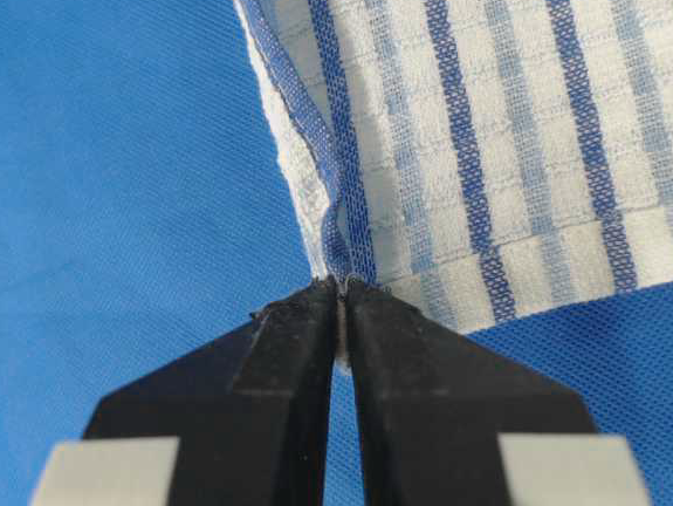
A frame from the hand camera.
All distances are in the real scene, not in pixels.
- distance from pixel (x=66, y=21) to pixel (x=625, y=54): 16cm.
- which nearer pixel (x=540, y=144) vs pixel (x=74, y=335): Pixel (x=540, y=144).
- pixel (x=74, y=335)–pixel (x=362, y=223) distance: 10cm.
- distance from camera to pixel (x=362, y=223): 18cm.
